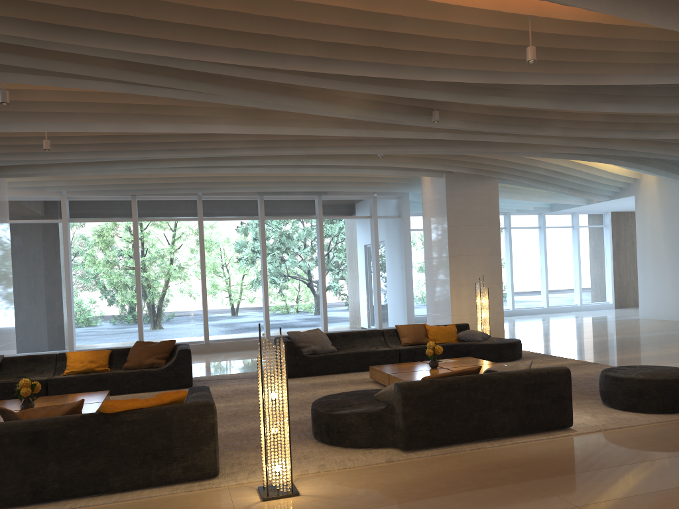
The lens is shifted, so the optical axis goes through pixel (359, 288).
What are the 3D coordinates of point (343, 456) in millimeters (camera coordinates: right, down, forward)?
(-138, 1383, 4843)

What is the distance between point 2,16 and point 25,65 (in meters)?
0.73

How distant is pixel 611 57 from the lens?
6297 millimetres

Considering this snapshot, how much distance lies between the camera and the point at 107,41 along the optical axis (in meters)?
4.94

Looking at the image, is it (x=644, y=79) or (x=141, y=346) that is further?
(x=141, y=346)

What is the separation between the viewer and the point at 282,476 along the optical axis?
14.5 ft

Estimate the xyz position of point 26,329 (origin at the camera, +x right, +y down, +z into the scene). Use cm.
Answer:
(-695, 85, 1228)

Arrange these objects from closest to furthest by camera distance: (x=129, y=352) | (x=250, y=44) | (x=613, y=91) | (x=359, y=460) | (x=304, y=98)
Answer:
(x=359, y=460) < (x=250, y=44) < (x=304, y=98) < (x=613, y=91) < (x=129, y=352)

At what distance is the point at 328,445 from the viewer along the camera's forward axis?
520 centimetres

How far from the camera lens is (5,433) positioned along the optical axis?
13.1ft

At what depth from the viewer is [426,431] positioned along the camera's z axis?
4.88m

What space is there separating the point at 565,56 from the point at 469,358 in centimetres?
429

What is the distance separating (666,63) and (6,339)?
1088 centimetres

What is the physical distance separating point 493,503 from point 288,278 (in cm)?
1063

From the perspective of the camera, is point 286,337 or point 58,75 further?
point 286,337

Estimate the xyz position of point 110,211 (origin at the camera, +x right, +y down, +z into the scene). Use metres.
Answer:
(-5.41, -1.66, 12.76)

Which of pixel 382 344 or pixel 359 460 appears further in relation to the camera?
pixel 382 344

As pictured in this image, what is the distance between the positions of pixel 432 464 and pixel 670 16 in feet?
14.1

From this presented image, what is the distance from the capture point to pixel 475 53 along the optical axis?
5926 millimetres

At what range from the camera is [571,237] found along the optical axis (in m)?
20.9

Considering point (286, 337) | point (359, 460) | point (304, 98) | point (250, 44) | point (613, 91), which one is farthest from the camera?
point (286, 337)

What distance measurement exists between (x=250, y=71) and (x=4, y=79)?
2.33 metres

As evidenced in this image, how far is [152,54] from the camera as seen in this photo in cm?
511
